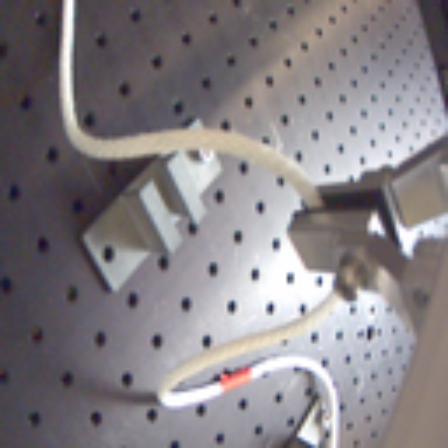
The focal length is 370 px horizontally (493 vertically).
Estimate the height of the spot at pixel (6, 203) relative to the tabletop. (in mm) Its height is 0 millimetres.
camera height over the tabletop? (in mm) It's 189 millimetres up.
